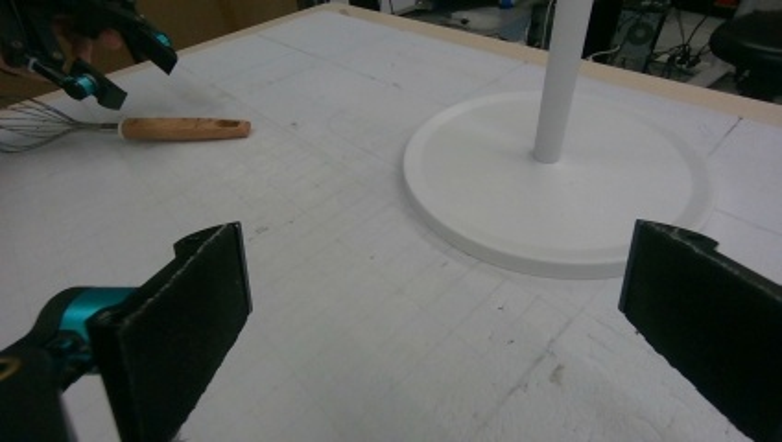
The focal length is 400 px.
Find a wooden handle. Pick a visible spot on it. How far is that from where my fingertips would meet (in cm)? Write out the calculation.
Where the fingertips would meet: pixel (422, 244), depth ≈ 11.2 cm
Wooden handle: pixel (159, 129), depth ≈ 36.6 cm
Forward = object depth - fingertip depth = 36.6 - 11.2 = 25.4 cm
Right of the fingertips ≈ -22.1 cm
Down from the fingertips ≈ -9.0 cm
Total distance = sqrt(forward^2 + right^2 + down^2) = sqrt(25.4^2 + (-22.1)^2 + (-9.0)^2) = 34.9 cm
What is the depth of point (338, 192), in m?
0.294
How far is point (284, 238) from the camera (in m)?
0.264
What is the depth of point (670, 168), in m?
0.263
